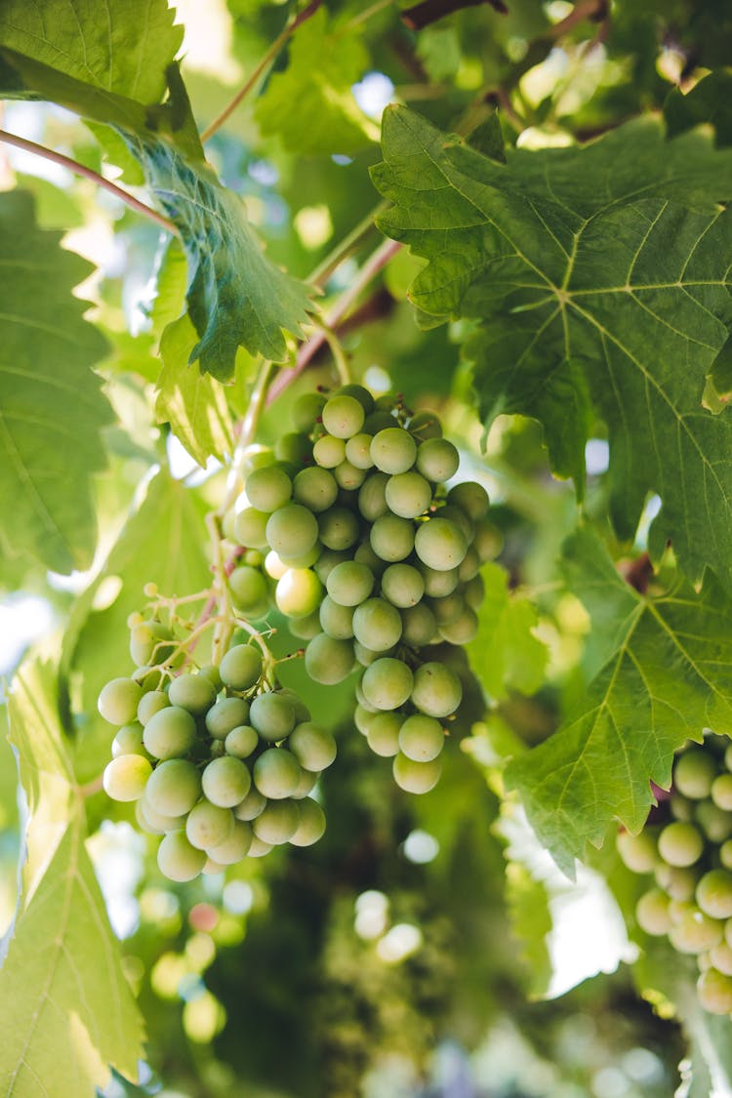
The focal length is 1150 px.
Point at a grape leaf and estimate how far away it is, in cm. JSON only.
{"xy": [318, 93], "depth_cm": 55.1}
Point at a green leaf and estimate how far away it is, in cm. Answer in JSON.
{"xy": [191, 398], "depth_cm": 40.4}
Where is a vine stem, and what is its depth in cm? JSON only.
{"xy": [334, 316], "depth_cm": 46.6}
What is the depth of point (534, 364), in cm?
42.3
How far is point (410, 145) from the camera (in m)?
0.350
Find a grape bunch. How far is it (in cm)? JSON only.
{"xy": [371, 563], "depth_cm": 38.5}
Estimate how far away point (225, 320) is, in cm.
38.4
